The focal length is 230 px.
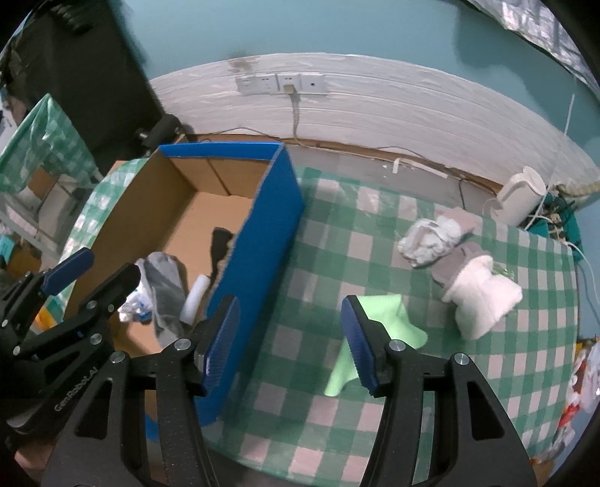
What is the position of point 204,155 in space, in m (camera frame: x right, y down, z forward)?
(-0.115, -0.118, 0.282)

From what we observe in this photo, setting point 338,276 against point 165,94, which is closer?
point 338,276

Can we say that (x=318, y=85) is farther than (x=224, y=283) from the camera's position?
Yes

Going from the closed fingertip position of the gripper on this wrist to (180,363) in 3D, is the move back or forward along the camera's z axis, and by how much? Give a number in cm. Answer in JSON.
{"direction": "back", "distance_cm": 6.5}

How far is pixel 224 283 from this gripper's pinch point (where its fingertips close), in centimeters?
6.6

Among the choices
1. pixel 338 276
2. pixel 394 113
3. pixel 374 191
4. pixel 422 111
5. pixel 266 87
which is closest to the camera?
pixel 338 276

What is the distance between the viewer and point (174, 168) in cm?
34.0

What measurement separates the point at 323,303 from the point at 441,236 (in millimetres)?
167

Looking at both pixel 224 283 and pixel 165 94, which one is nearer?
pixel 224 283

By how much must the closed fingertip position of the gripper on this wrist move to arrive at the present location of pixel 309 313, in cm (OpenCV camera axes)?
(2.1, 4.6, 13.0)

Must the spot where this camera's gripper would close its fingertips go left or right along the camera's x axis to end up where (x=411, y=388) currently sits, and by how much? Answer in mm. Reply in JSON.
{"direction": "right", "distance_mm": 35}

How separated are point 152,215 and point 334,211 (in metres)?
0.28

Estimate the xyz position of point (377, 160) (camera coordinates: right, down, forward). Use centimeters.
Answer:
(34.6, -32.7, 83.5)

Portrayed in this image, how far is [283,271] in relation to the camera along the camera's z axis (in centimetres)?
27.8

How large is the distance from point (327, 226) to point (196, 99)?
959 mm

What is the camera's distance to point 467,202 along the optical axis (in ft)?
2.28

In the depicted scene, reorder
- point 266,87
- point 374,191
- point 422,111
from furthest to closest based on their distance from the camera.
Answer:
1. point 266,87
2. point 422,111
3. point 374,191

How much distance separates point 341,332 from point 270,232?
14.1 cm

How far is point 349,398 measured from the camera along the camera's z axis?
0.21 meters

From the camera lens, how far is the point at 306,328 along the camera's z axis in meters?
0.25

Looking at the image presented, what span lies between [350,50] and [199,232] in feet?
2.19

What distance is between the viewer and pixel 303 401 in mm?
216

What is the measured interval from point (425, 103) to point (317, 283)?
2.308ft

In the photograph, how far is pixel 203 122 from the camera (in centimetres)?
97.8

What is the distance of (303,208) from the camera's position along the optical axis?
31.3 centimetres

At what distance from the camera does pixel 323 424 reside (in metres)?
0.20

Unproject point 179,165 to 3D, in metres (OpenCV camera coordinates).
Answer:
(-0.179, -0.124, 0.330)
